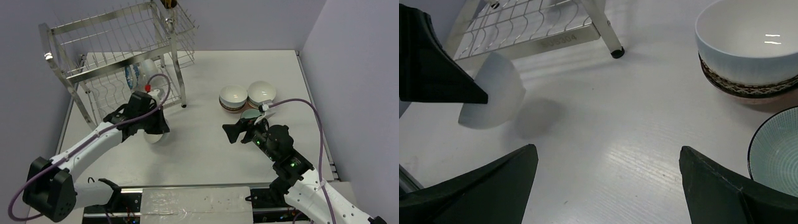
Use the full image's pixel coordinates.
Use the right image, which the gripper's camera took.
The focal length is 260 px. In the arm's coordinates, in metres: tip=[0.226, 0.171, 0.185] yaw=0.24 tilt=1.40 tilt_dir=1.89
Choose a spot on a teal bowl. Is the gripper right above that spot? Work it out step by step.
Teal bowl: at (789, 153)
Spot straight below the gripper: (677, 207)
Offset right in the picture: about 0.118 m
Offset up in the picture: about 0.038 m
Picture right, in the arm's axes = (cos(yaw), sin(yaw)) = (cos(0.24), sin(0.24)) = (0.971, 0.238)
Picture up, in the arm's axes = (-sin(yaw), cos(yaw)) = (-0.238, 0.971)
Move = offset right * picture right + offset up * picture up = 0.118 * (0.971, 0.238) + 0.038 * (-0.238, 0.971) = (0.106, 0.065) m
Target = tip + move = (0.226, 0.171) + (0.106, 0.065) = (0.332, 0.236) m
Length of the move = sqrt(0.106^2 + 0.065^2) = 0.124 m
Lined up (within 0.02 m)? 0.124 >= 0.02, so no
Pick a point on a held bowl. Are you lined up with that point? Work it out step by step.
Held bowl: at (492, 90)
Spot straight below the gripper: (677, 207)
Offset right in the picture: about -0.201 m
Offset up in the picture: about 0.142 m
Picture right, in the arm's axes = (cos(yaw), sin(yaw)) = (cos(0.24), sin(0.24)) = (0.971, 0.238)
Picture up, in the arm's axes = (-sin(yaw), cos(yaw)) = (-0.238, 0.971)
Move = offset right * picture right + offset up * picture up = -0.201 * (0.971, 0.238) + 0.142 * (-0.238, 0.971) = (-0.229, 0.090) m
Target = tip + move = (0.226, 0.171) + (-0.229, 0.090) = (-0.003, 0.261) m
Length of the move = sqrt((-0.229)^2 + 0.090^2) = 0.246 m
Lined up (within 0.02 m)? 0.246 >= 0.02, so no
